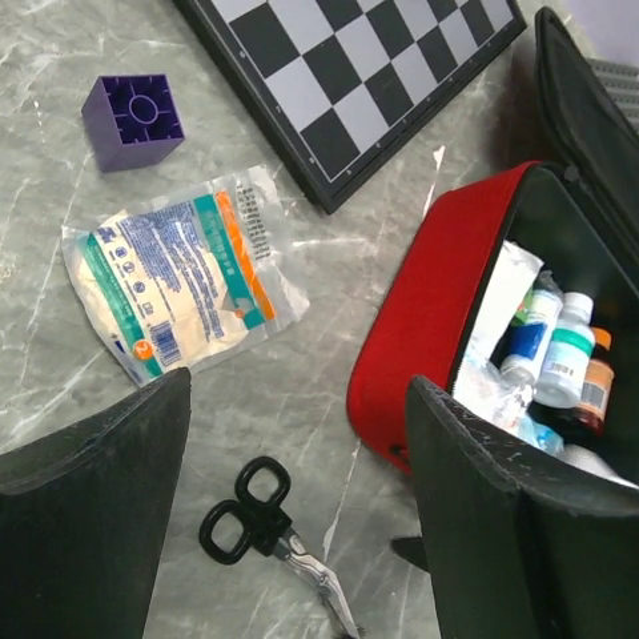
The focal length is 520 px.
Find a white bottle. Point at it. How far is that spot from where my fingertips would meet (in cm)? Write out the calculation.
Where the fingertips would meet: at (296, 384), depth: about 14.9 cm
White bottle: at (573, 342), depth: about 43.5 cm
Forward = object depth - fingertip depth = 43.5 - 14.9 = 28.6 cm
Right of the fingertips: about 22.0 cm
Down from the fingertips: about -0.1 cm
Straight-line distance = sqrt(forward^2 + right^2 + down^2) = sqrt(28.6^2 + 22.0^2 + (-0.1)^2) = 36.1 cm
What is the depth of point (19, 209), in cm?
24.3
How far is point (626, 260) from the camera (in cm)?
41.9
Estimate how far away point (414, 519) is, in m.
0.38
